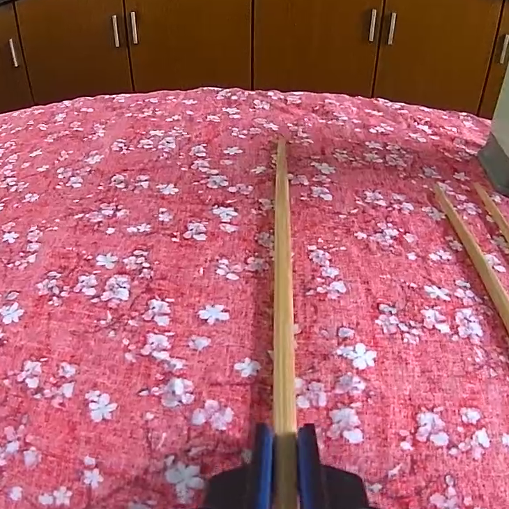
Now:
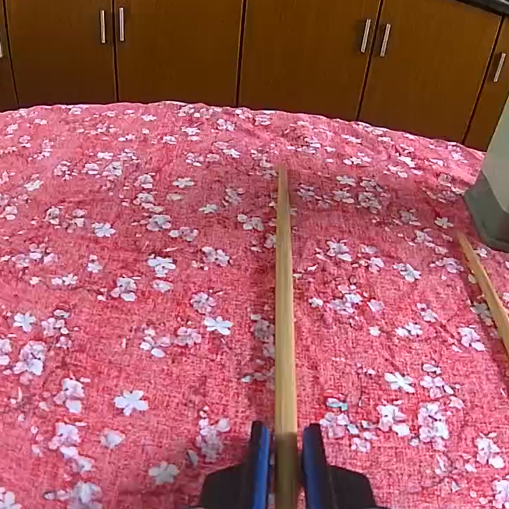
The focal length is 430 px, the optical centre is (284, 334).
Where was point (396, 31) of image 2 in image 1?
[401, 19]
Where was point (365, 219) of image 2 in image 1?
[394, 175]
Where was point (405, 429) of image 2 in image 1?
[446, 327]
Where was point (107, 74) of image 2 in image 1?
[123, 76]
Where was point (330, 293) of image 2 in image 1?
[371, 229]
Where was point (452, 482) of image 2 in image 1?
[490, 369]
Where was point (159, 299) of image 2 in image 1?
[227, 237]
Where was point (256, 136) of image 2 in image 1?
[290, 112]
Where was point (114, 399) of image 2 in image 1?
[199, 312]
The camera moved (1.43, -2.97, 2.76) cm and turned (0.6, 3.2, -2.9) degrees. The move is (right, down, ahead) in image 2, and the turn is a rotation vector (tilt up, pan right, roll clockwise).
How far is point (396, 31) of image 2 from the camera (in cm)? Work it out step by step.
In image 1: (401, 19)
Lens distortion: too large to triangulate
Estimated depth ≈ 96.5 cm
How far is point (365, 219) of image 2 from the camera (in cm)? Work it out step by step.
In image 1: (394, 175)
Lens distortion: too large to triangulate
Estimated depth ≈ 21.0 cm
